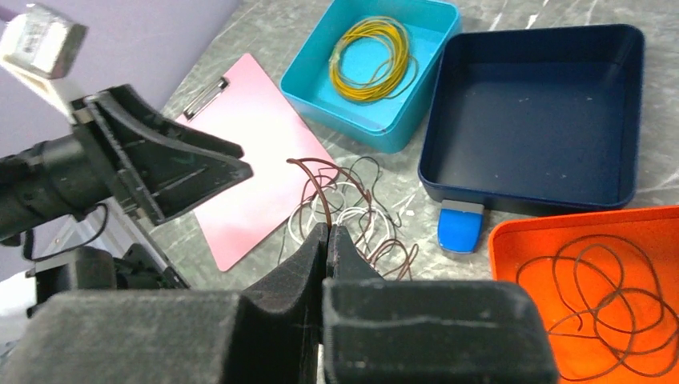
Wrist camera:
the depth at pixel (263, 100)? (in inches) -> Around 21.7 in.
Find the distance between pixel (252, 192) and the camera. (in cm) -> The camera is 50.0 cm from pixel (252, 192).
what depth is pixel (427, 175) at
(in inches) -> Its depth is about 15.6 in.
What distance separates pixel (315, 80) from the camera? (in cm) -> Roughly 51.6 cm from the viewpoint.
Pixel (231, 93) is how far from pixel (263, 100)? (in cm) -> roughly 7.2 cm
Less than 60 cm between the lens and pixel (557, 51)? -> Yes.
